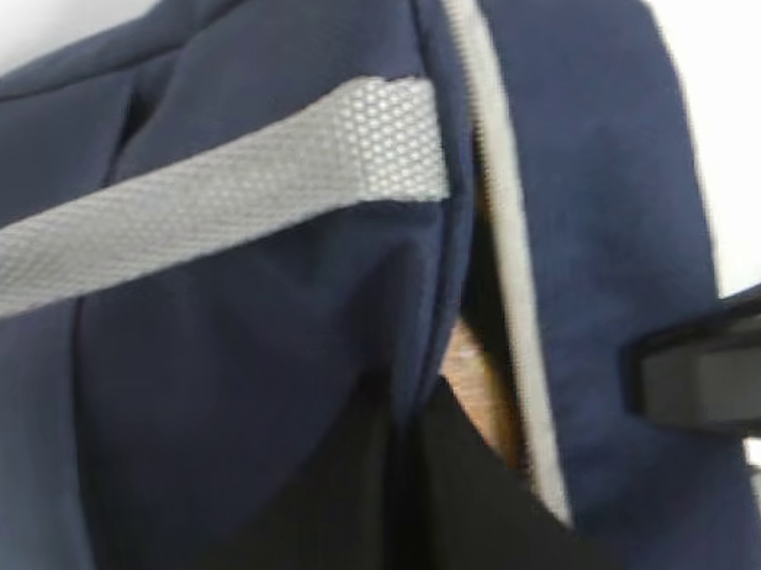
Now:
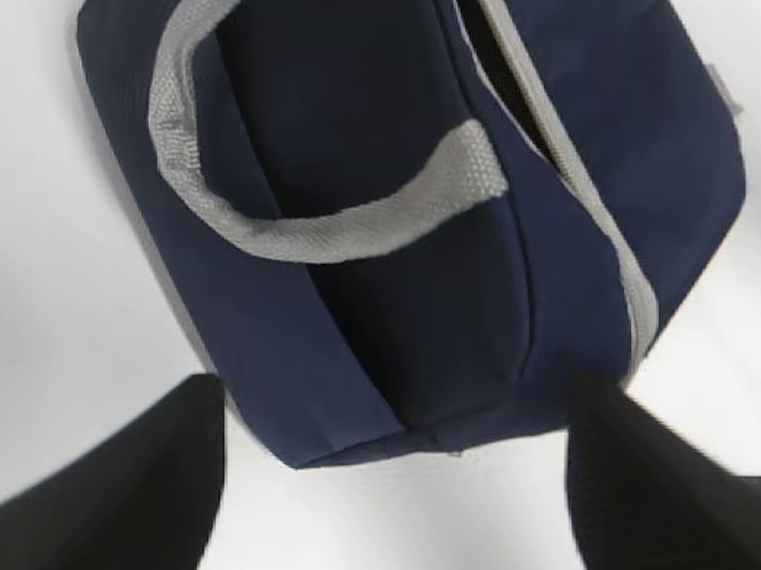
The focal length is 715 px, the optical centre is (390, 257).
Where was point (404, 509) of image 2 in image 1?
out of view
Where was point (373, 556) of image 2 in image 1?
out of view
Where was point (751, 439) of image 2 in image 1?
out of view
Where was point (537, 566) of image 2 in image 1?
out of view
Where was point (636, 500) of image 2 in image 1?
on the gripper
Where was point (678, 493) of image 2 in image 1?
on the gripper
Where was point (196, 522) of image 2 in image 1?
on the gripper
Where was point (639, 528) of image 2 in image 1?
on the gripper
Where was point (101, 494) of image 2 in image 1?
on the gripper
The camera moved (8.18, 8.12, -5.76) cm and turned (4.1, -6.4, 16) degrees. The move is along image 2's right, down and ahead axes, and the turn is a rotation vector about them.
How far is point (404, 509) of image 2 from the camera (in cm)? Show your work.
Match in image 1: out of view, so can't triangulate
Estimated depth ≈ 35.8 cm
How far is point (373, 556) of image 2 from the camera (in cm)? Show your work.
Match in image 1: out of view, so can't triangulate
Estimated depth ≈ 34.7 cm
